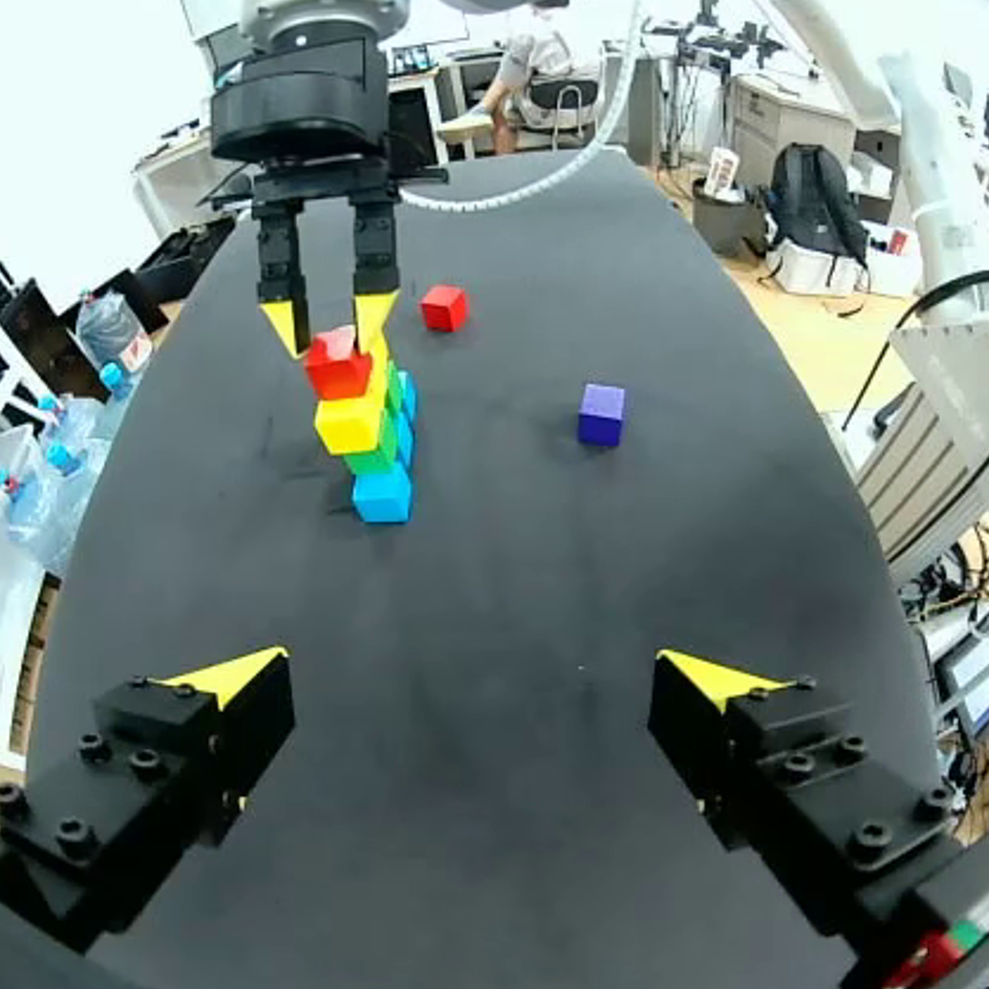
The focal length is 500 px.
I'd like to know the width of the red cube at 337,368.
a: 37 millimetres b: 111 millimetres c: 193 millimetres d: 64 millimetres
a
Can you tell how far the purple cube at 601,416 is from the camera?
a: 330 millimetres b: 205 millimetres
a
